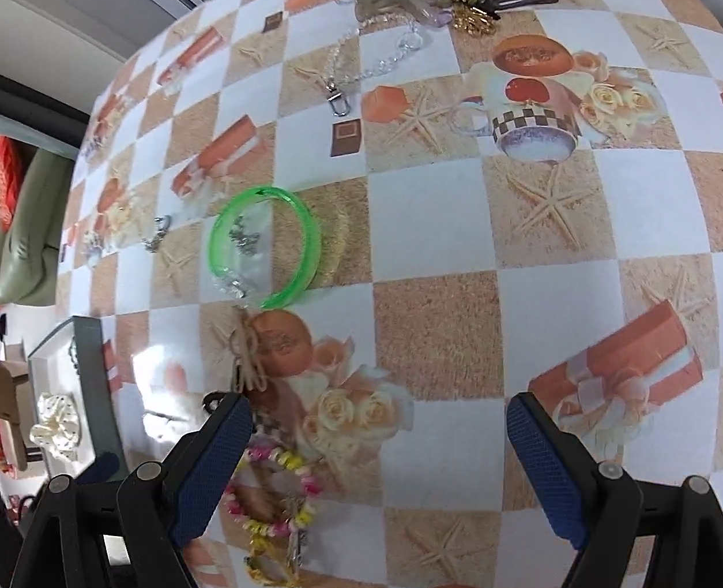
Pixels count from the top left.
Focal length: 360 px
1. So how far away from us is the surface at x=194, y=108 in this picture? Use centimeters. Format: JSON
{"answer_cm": 27.6}
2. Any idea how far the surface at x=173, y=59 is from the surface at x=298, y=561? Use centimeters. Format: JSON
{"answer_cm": 50.4}
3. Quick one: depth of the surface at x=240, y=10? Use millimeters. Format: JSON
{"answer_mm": 275}
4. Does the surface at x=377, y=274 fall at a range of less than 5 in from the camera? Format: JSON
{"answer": false}
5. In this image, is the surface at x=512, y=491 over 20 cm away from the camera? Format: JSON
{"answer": false}
